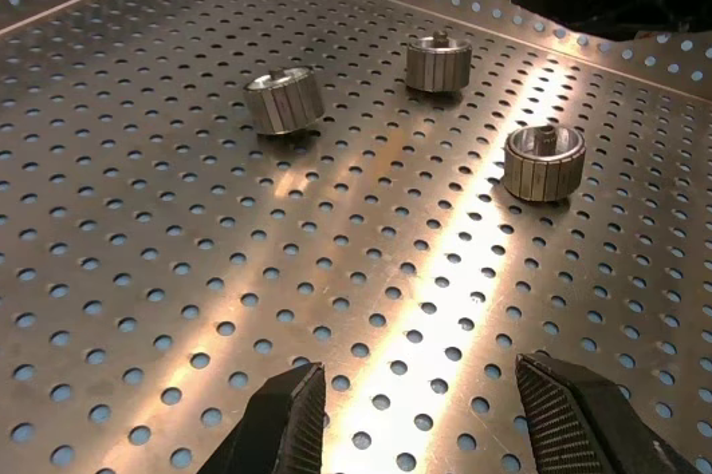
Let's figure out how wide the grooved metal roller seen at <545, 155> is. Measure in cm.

About 3.7 cm

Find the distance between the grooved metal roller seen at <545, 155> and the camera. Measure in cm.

About 24.9 cm

